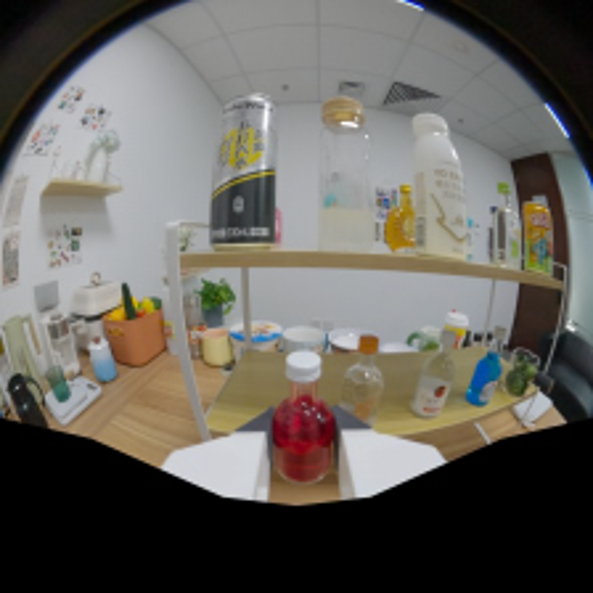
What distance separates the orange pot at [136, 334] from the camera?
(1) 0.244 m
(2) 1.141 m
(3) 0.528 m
3
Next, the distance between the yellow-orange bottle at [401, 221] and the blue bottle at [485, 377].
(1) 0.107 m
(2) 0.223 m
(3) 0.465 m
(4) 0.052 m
2
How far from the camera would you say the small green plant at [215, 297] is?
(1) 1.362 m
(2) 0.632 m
1
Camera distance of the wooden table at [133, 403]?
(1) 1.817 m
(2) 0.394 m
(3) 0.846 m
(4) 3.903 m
2
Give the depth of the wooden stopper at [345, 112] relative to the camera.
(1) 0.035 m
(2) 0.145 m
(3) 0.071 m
2
